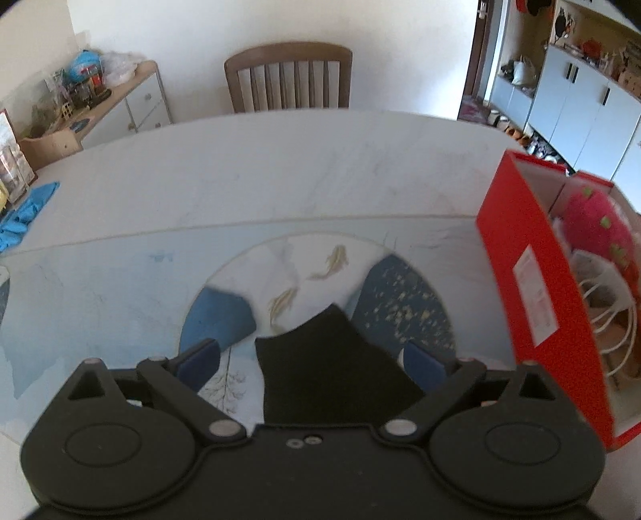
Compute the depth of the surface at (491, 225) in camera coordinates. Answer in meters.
The camera is 0.272 meters from the surface at (491, 225).
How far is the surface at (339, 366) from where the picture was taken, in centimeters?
About 21.9 centimeters.
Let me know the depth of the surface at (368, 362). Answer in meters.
0.220 meters, roughly.
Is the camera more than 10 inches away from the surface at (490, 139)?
yes
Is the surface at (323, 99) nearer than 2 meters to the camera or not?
yes
